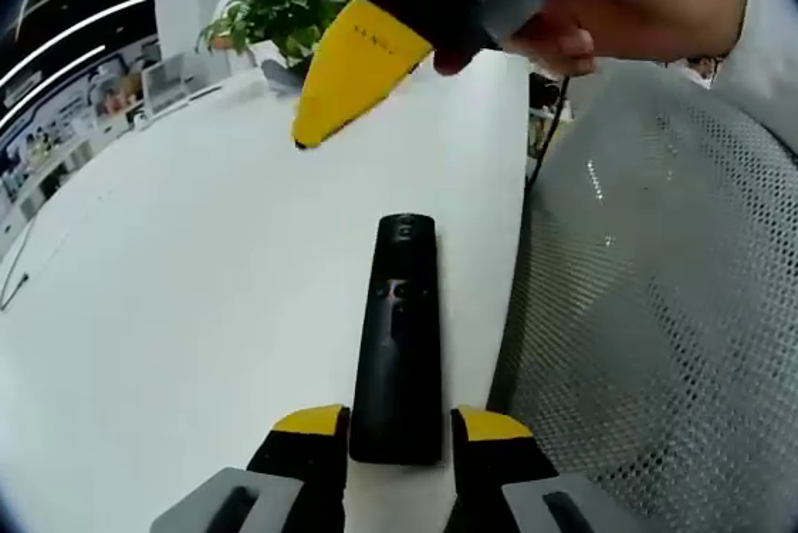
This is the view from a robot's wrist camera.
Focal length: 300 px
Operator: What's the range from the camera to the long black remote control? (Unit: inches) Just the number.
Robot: 4.1
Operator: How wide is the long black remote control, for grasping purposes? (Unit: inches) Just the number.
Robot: 1.4
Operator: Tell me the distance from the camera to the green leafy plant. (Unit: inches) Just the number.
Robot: 17.7
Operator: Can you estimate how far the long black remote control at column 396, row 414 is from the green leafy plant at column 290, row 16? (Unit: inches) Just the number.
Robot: 27.9
